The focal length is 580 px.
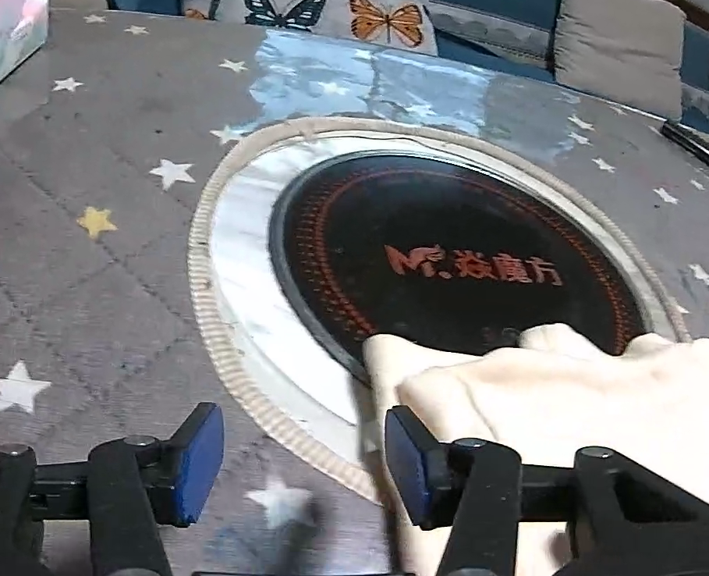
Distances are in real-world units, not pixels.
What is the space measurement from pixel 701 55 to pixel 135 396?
2.640 metres

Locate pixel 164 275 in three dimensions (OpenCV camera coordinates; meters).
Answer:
(-0.089, -0.006, 0.264)

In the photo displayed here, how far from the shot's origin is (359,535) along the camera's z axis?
19.6cm

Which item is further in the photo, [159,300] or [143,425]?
[159,300]

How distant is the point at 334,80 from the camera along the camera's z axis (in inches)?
18.96

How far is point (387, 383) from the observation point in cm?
24.2

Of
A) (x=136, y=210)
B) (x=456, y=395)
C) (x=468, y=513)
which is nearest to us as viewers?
(x=468, y=513)

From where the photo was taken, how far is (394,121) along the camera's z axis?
17.60 inches

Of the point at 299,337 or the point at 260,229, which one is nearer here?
the point at 299,337

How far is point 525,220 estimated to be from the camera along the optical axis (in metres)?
0.399

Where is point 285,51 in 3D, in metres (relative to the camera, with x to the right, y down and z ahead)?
(-0.061, -0.219, 0.507)

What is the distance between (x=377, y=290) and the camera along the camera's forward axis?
30.3cm

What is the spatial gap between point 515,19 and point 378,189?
72.49 inches

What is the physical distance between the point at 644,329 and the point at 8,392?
354 millimetres

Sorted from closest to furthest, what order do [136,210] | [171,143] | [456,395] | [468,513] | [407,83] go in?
[468,513], [456,395], [136,210], [171,143], [407,83]

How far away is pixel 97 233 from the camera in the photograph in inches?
10.70

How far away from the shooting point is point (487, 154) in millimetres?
458

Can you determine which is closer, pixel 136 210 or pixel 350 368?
pixel 350 368

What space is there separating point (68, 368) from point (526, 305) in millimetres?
244

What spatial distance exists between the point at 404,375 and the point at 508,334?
0.086 metres

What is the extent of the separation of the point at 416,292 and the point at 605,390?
112mm

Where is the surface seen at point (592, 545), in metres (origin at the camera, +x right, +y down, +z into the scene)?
(0.032, 0.034, 0.068)

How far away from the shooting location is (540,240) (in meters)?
0.384
